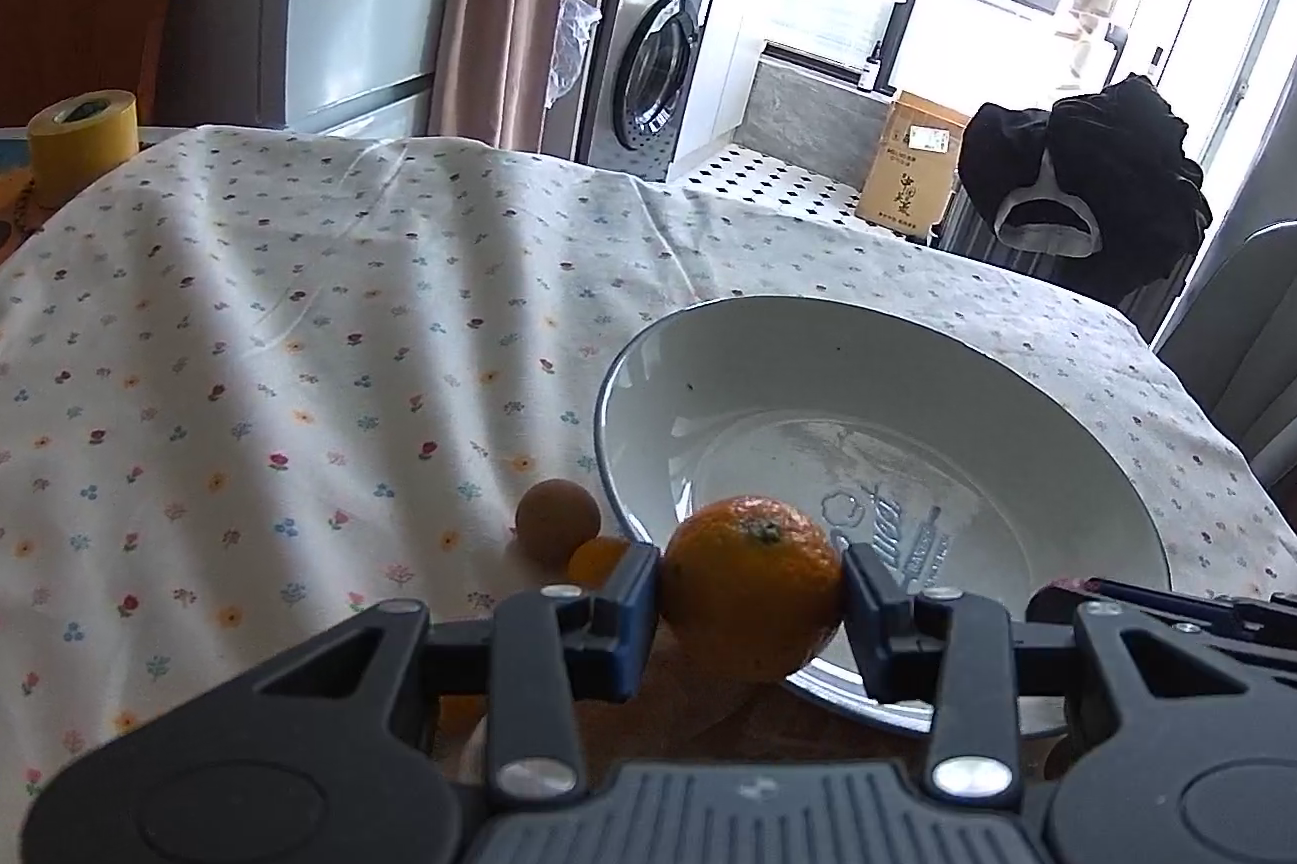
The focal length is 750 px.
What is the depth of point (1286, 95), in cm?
95.5
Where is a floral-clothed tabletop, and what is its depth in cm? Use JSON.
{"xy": [263, 336], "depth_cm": 25.3}
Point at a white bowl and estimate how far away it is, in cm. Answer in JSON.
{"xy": [764, 357], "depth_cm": 29.7}
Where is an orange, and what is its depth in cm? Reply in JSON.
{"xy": [752, 584], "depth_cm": 12.5}
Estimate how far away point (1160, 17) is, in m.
1.811
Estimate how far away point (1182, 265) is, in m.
1.087
